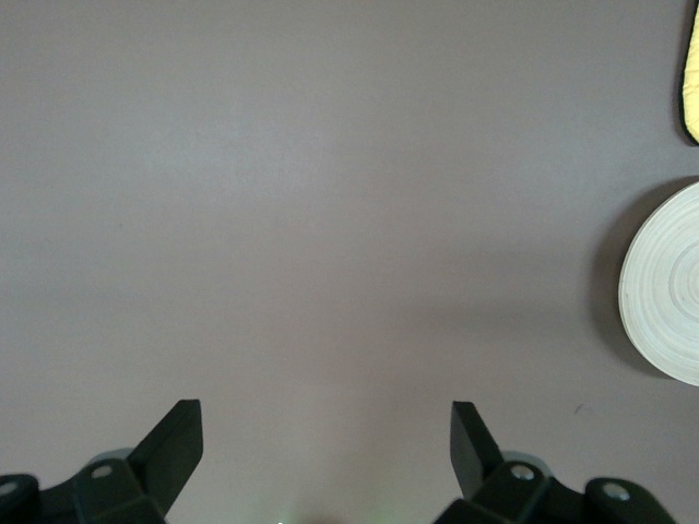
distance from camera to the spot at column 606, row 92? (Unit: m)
Roughly 0.579 m
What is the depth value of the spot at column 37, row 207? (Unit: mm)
Roughly 639 mm
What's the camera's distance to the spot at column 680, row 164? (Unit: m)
Roughly 0.591 m
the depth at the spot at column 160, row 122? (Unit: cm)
Roughly 61.1 cm
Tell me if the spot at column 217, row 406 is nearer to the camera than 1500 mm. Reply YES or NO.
YES
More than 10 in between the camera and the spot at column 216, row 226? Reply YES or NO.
YES
